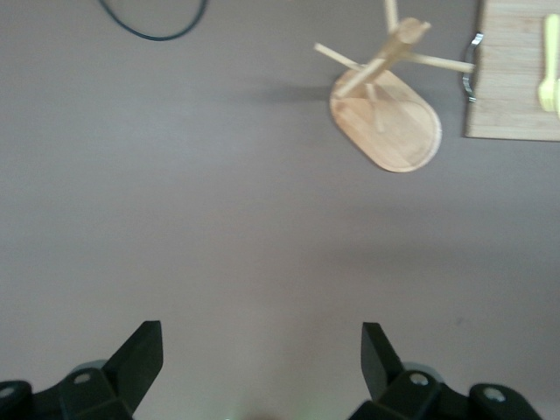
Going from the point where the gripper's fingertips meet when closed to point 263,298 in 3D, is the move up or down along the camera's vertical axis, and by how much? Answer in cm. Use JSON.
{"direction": "down", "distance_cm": 10.6}

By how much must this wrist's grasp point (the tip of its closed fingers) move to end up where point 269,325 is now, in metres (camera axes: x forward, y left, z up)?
(0.515, 0.017, -0.162)

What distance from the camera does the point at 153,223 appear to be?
2.140 feet

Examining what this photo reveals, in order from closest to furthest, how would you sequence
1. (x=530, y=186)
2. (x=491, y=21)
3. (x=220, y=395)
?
(x=491, y=21) → (x=530, y=186) → (x=220, y=395)

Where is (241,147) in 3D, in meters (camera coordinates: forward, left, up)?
(0.628, 0.077, 0.123)

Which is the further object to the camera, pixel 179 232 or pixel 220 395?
pixel 220 395

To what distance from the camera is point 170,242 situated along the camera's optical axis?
65.7cm

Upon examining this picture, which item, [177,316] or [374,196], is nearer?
[374,196]

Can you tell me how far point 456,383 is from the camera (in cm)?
69.0

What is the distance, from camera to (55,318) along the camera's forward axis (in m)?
0.685

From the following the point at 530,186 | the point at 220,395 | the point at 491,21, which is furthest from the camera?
the point at 220,395

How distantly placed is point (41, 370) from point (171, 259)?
14.75 inches

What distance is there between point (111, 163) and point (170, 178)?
0.114 metres

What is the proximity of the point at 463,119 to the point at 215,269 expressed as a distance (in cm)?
54.2

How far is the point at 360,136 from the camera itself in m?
0.613

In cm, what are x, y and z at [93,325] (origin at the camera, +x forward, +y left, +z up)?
(68.6, 38.7, -22.9)

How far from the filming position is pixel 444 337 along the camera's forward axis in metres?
0.675

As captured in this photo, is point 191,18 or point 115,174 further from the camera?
point 115,174

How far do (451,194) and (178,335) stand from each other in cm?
60.0

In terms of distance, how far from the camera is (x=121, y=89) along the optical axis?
61.7 centimetres

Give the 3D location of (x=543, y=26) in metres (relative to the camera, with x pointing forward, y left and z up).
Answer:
(0.572, -0.442, 0.317)

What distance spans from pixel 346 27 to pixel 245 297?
53.3cm

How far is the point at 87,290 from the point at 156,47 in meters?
0.486

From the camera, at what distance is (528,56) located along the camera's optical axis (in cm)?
58.0

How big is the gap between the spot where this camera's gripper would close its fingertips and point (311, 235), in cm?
49.1

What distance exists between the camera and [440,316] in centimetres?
66.9

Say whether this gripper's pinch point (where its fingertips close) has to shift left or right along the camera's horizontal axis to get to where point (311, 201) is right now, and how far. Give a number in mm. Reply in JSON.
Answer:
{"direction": "right", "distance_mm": 65}
